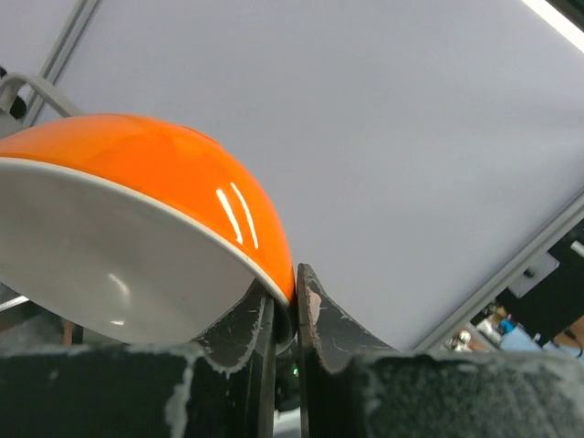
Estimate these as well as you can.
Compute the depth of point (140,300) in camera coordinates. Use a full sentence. Seen from the camera, point (140,300) lies at a depth of 17.8 cm.
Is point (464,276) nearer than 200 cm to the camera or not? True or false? true
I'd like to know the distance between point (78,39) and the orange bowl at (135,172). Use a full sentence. The 3D distance between point (78,39) and the orange bowl at (135,172) comes to 92.4 cm.
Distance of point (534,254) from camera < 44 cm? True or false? false
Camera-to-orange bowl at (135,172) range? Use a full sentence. The orange bowl at (135,172) appears at a camera distance of 9.2 cm.
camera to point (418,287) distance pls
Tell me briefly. The camera sees point (418,287) at a depth of 80.5 cm.
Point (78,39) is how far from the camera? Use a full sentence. Seen from the camera, point (78,39) lies at a depth of 82.9 cm.
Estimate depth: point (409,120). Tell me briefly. The camera sees point (409,120) at a depth of 74.3 cm.
